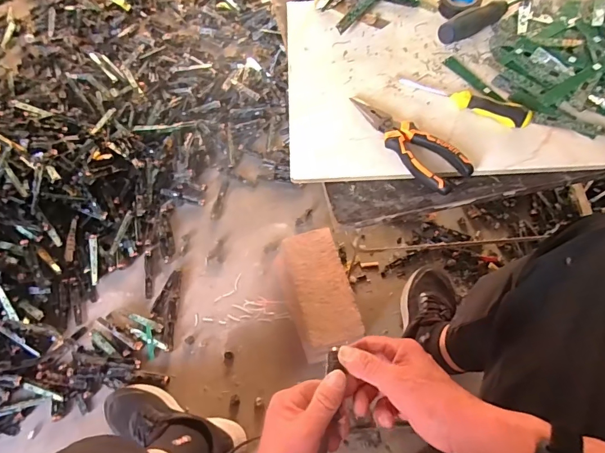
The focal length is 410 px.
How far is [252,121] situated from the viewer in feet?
3.248

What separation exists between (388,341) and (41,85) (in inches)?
42.50

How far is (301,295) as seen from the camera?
72.7cm

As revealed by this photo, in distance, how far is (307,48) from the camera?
1.695 ft

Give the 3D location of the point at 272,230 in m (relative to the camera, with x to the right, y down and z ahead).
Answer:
(-0.066, 0.009, 0.881)

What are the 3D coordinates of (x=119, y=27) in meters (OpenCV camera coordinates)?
(-0.494, -0.536, 1.090)

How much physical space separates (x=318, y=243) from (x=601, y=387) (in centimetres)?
49.7

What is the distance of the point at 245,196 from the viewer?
3.021 feet

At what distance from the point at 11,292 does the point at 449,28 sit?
846 mm

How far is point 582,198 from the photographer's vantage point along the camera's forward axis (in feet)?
2.327

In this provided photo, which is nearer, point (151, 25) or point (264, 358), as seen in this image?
point (264, 358)

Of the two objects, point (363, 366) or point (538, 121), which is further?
point (538, 121)

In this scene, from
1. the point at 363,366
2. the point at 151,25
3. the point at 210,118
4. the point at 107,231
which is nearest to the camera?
the point at 363,366

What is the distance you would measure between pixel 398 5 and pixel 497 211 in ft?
1.657

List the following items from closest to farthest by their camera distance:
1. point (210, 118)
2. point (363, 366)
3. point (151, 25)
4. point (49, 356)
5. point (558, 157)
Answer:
point (363, 366)
point (558, 157)
point (49, 356)
point (210, 118)
point (151, 25)

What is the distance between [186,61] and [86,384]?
30.19 inches

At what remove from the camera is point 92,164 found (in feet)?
2.736

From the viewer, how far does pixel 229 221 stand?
35.28 inches

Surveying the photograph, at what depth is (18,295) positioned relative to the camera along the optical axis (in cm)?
76.1

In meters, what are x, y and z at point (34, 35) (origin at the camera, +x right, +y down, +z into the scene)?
(-0.721, -0.514, 1.084)

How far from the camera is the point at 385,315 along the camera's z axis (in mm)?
791

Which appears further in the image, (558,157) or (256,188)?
(256,188)

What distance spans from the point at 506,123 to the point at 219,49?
0.844 meters
